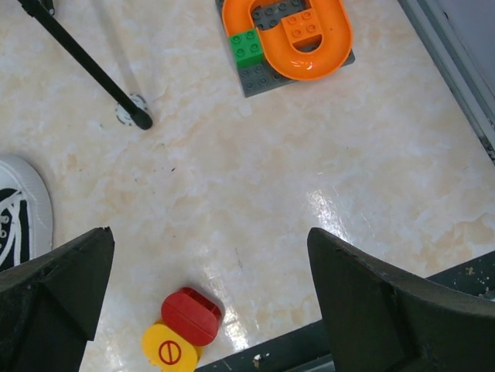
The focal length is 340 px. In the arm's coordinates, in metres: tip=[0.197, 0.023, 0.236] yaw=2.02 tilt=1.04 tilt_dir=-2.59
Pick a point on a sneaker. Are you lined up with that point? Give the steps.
Sneaker: at (5, 236)
Where the gripper would land if lowered straight down: (244, 240)
Gap right in the picture ≈ -0.257 m
Gap up in the picture ≈ 0.003 m
Picture right, in the arm's axes = (cos(yaw), sin(yaw)) = (cos(2.02), sin(2.02)) = (-0.434, 0.901)
Picture up, in the arm's axes = (-sin(yaw), cos(yaw)) = (-0.901, -0.434)
Move = gap right × picture right + gap up × picture up = -0.257 × (-0.434, 0.901) + 0.003 × (-0.901, -0.434) = (0.109, -0.233) m
Goal = tip + move = (0.197, 0.023) + (0.109, -0.233) = (0.306, -0.210) m
Distance to move = √(0.109² + (-0.233)²) = 0.257 m
Lined up (within 0.02 m)? 0.257 ≥ 0.02, so no
